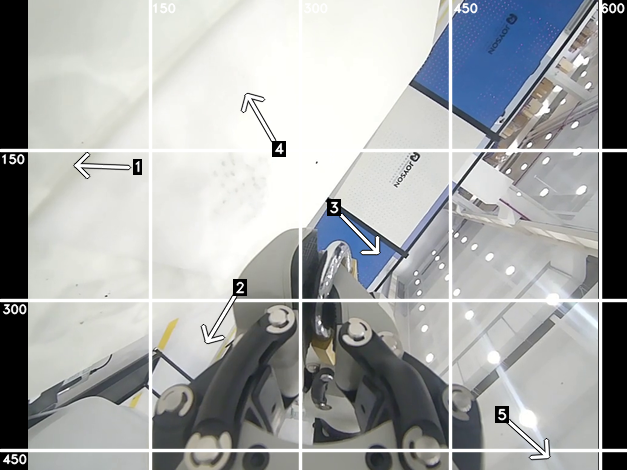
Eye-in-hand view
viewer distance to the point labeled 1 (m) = 0.16
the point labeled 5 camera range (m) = 6.01
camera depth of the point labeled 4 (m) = 0.23
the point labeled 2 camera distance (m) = 3.32
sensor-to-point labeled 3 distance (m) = 3.16
